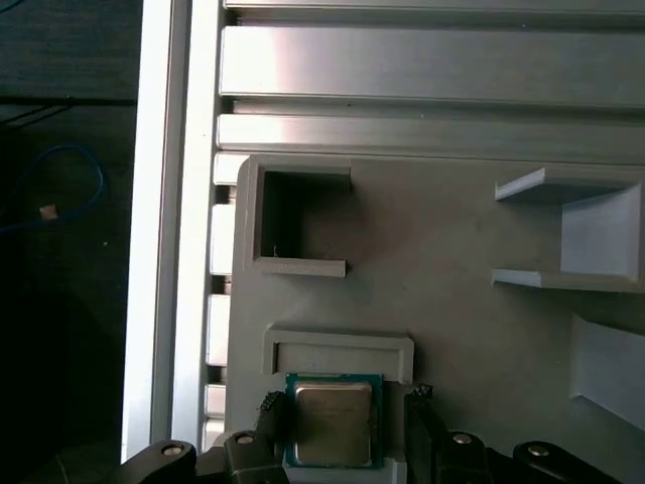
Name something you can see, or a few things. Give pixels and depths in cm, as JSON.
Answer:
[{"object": "cpu", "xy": [333, 425], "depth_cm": 15.2}, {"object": "fixture", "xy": [454, 304], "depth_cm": 16.4}]

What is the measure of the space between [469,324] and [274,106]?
0.126 metres

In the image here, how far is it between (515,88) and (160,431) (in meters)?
0.219

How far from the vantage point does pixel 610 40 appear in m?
0.169

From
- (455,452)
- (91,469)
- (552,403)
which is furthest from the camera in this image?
(91,469)

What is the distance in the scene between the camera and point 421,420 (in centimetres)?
12.6

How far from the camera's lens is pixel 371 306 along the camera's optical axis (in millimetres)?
167

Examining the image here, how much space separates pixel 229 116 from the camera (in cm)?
17.9

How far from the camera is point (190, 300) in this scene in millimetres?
178

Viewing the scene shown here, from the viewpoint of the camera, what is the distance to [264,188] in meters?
0.134

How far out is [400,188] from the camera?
16.7 centimetres

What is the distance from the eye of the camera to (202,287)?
0.178 m

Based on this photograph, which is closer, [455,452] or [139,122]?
[455,452]

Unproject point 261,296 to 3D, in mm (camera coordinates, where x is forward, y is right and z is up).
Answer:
(170, -25, -21)

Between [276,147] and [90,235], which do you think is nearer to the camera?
[276,147]

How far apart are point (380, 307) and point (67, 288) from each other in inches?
45.18

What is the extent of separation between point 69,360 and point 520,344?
1204 mm

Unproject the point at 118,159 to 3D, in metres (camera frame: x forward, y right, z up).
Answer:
(1.070, -0.547, 0.237)
